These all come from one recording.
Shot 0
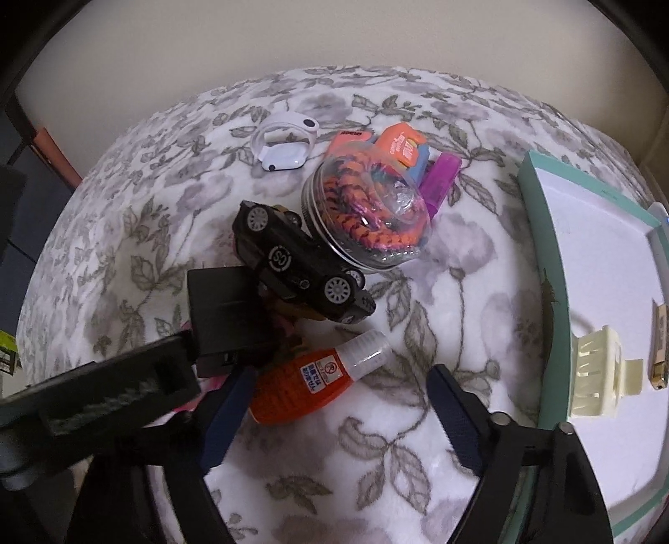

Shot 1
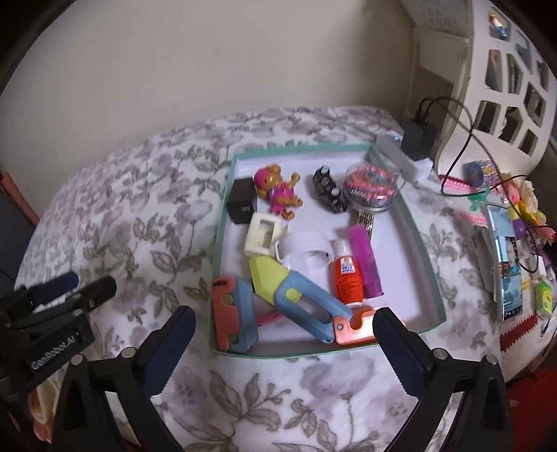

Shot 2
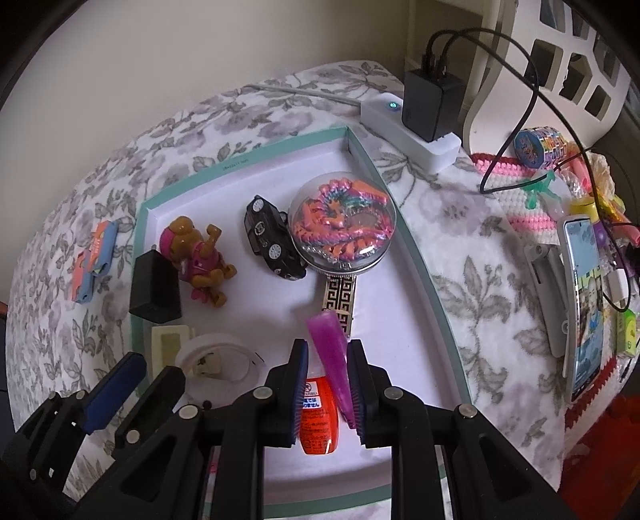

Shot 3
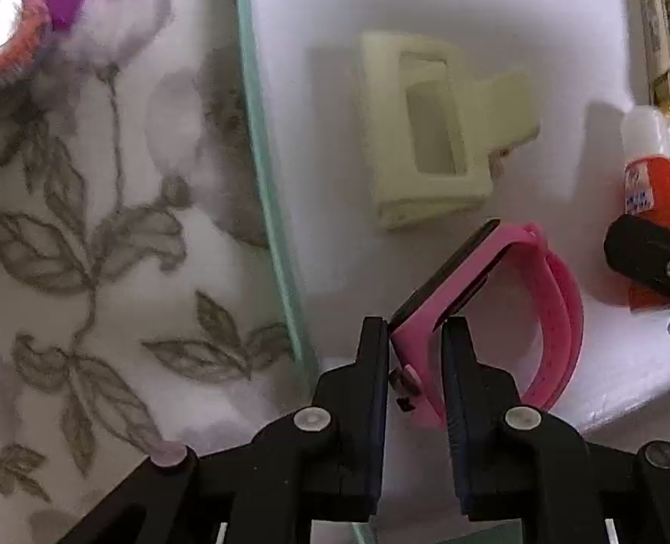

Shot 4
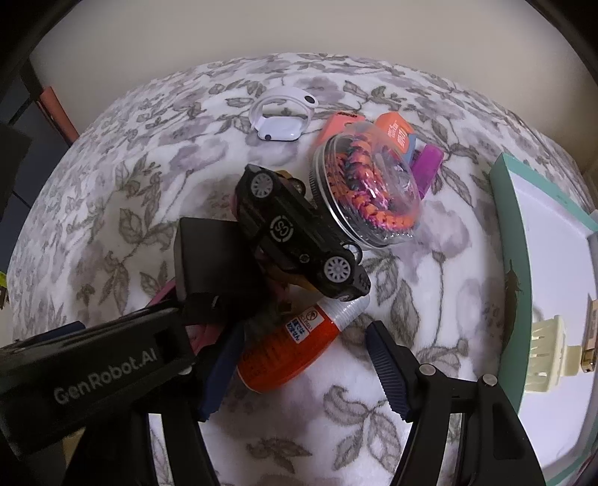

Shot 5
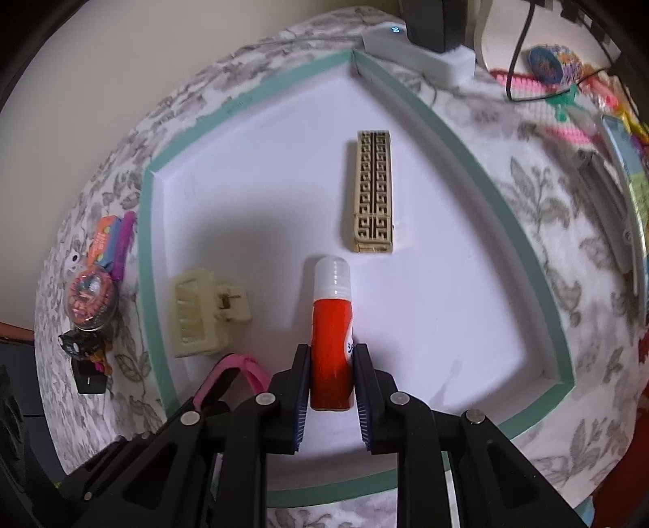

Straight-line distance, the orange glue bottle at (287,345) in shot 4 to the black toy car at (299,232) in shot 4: 52 millimeters.
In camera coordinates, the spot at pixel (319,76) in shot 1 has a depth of 415 millimeters.
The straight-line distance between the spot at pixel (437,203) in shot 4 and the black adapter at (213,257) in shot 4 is 155 millimeters.
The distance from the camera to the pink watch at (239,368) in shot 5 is 126 millimeters.
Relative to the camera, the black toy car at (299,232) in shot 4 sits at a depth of 85 millimeters.
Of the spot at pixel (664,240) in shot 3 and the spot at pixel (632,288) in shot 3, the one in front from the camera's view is the spot at pixel (664,240) in shot 3.
